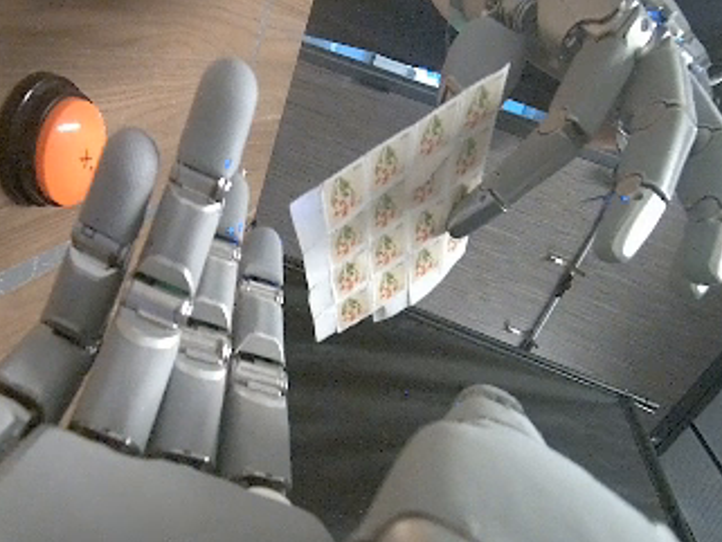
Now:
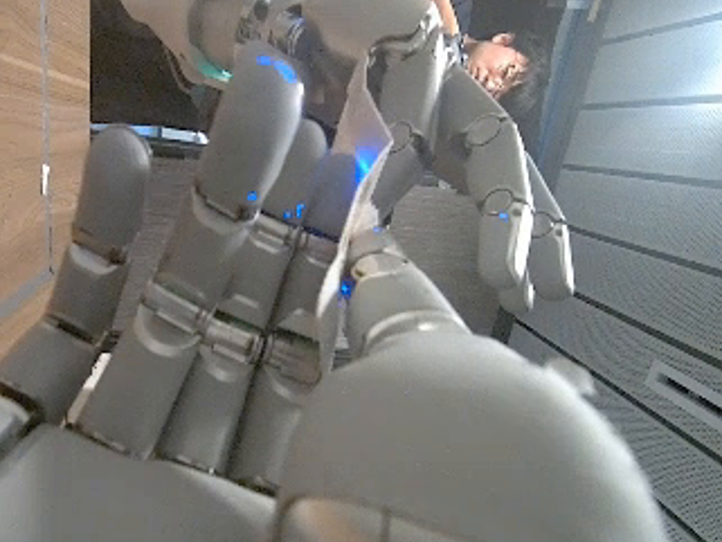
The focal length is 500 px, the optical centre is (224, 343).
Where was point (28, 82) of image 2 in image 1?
out of view
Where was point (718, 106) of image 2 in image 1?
out of view
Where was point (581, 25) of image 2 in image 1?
out of view
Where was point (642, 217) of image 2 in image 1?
out of view
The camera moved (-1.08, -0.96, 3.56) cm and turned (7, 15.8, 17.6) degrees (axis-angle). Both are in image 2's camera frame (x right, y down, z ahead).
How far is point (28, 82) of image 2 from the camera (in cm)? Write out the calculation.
Same point in image 1: out of view, so can't triangulate
Depth ≈ 60.4 cm
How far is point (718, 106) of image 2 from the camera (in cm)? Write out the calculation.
Same point in image 1: out of view, so can't triangulate
Depth ≈ 162.5 cm
